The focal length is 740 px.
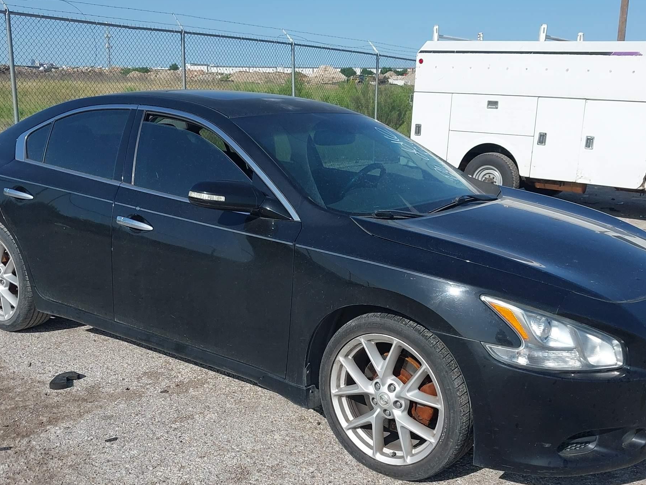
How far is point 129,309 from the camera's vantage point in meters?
4.18

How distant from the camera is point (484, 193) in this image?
4404mm

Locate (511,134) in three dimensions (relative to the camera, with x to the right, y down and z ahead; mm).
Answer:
(2823, -1618, 11042)

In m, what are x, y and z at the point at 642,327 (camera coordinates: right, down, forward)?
(1.30, 0.34, 2.95)

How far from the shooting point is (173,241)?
390 cm

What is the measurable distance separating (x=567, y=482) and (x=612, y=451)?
47cm

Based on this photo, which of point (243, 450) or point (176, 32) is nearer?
point (243, 450)

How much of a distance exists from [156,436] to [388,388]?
1242mm

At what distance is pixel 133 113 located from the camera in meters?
4.31

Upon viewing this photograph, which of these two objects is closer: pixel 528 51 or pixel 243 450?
pixel 243 450

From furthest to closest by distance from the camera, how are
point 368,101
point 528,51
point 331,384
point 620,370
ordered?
point 368,101
point 528,51
point 331,384
point 620,370

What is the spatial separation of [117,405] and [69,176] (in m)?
1.42

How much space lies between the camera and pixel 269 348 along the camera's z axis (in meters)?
3.62

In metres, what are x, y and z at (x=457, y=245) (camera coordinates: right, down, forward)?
(0.59, 0.01, 3.24)

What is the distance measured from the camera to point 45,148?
186 inches

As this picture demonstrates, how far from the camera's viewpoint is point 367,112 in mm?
16980

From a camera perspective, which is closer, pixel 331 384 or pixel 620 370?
pixel 620 370

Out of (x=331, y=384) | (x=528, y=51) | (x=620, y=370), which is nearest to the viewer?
(x=620, y=370)

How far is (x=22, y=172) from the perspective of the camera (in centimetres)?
473

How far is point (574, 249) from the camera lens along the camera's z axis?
347 cm

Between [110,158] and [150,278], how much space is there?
0.80 m

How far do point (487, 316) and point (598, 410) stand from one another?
0.56 metres

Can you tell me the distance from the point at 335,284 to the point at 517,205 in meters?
1.45
